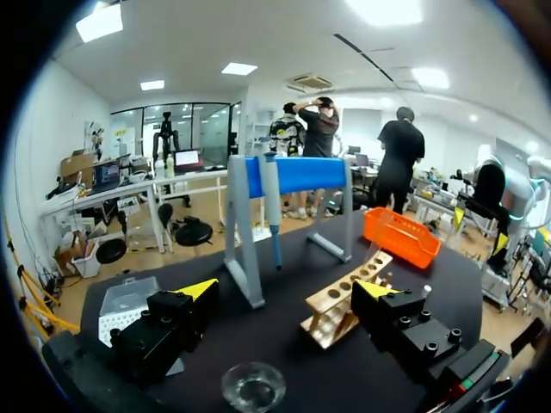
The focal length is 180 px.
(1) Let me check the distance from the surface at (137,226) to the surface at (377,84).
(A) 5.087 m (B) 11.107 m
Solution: (A)
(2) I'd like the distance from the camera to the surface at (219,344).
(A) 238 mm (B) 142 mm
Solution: (A)
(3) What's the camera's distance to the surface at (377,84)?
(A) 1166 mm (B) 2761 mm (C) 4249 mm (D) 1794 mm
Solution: (B)
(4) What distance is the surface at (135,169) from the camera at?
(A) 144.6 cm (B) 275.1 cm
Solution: (B)
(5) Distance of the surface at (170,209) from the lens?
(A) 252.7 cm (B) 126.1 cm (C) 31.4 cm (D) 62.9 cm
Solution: (B)
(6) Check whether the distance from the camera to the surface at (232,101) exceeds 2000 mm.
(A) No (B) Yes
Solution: (B)
